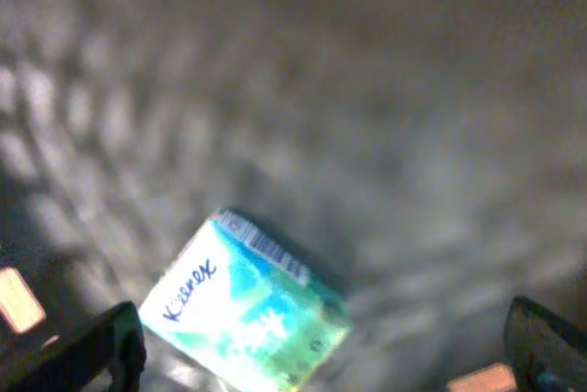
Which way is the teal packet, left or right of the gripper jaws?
Left.
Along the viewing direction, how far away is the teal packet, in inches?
6.0 inches.
